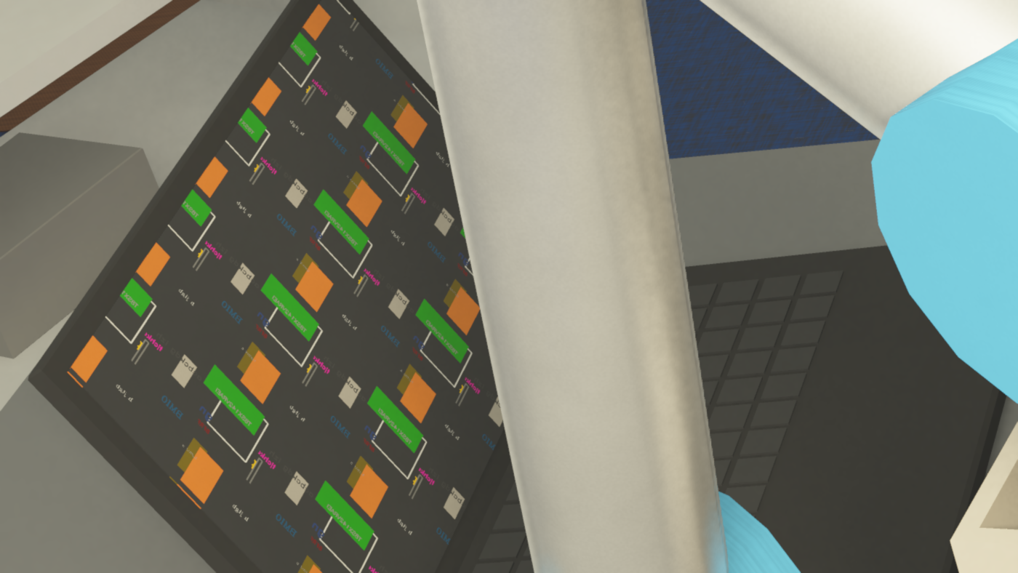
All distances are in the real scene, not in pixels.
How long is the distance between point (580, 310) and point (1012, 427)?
527 millimetres

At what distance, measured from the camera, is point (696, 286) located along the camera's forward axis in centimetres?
137.0

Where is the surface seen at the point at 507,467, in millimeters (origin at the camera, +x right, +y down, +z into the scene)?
(-1, 74, 1293)

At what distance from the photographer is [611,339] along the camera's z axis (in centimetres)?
74.5

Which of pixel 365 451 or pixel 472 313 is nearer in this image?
pixel 365 451

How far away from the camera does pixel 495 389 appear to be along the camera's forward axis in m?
1.31

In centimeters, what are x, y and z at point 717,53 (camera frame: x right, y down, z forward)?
(23.8, -26.7, 362.5)

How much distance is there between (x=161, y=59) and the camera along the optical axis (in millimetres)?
2205

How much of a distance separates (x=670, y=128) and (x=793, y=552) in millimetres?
2336

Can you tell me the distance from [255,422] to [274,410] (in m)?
0.01

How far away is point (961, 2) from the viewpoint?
56.6cm

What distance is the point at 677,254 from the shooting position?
29.51 inches

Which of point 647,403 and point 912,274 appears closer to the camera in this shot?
point 912,274

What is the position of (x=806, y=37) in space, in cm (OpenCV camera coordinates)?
(5.5, -4.6, 58.6)

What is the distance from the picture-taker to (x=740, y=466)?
1241 mm

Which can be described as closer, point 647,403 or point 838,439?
point 647,403

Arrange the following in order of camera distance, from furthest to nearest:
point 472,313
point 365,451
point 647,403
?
1. point 472,313
2. point 365,451
3. point 647,403

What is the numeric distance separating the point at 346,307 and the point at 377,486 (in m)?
0.08

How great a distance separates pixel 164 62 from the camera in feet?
7.21

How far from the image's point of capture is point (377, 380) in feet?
4.12

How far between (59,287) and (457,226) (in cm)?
61.6

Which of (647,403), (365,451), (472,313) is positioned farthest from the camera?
(472,313)

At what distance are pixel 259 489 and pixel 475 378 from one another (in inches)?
6.14
